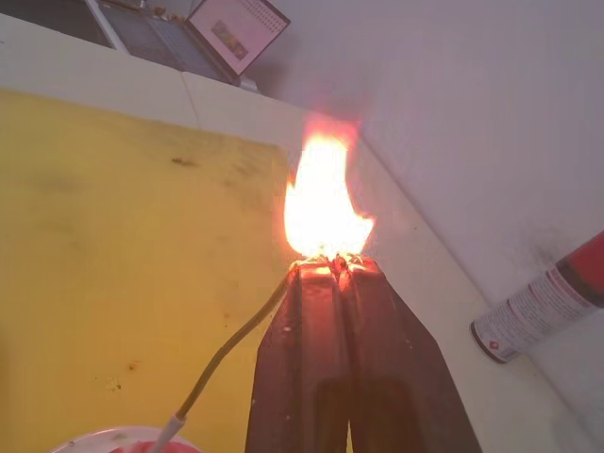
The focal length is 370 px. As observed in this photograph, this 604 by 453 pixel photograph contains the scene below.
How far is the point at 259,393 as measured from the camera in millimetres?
60

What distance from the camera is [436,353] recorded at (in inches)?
2.56

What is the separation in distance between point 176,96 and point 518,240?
538 mm

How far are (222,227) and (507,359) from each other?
0.38 m

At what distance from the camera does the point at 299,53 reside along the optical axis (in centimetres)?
101.3

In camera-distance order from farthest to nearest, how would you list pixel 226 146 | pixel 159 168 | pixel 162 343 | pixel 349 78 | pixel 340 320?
pixel 349 78 → pixel 226 146 → pixel 159 168 → pixel 162 343 → pixel 340 320

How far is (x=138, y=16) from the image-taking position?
1.02 metres

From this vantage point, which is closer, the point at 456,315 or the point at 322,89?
the point at 456,315

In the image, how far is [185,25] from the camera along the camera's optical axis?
1167mm

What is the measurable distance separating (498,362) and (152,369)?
41.4 cm

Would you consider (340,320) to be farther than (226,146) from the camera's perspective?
No

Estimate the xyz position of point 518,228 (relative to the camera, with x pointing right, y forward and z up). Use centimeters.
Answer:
(32.3, 53.7, -0.5)

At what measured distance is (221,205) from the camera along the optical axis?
0.38 meters

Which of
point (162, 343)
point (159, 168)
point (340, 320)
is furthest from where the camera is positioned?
point (159, 168)

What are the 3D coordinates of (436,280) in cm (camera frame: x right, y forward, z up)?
(19.2, 51.8, -7.8)

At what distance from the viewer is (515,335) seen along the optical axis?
1.405 ft

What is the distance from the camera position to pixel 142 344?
23.8 cm

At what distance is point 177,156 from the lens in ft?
1.32

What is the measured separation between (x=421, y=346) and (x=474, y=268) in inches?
22.93

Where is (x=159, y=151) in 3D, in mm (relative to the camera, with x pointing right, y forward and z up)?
(-151, 392, 79)

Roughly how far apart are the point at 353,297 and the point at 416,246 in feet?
1.69

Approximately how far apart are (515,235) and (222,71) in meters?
0.84
